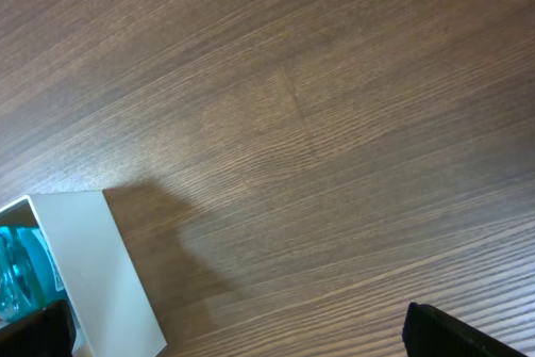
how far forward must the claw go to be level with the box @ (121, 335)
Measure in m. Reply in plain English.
The axial distance from the jaws to the box @ (121, 335) is 0.160 meters.

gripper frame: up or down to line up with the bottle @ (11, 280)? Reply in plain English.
In the gripper frame, the vertical direction toward the bottle @ (11, 280) is down.

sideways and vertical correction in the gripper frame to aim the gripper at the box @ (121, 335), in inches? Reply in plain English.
To center the box @ (121, 335) on the tool axis, the gripper moves 4.6 inches to the left and 7.1 inches down.

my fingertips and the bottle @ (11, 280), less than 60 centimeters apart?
yep

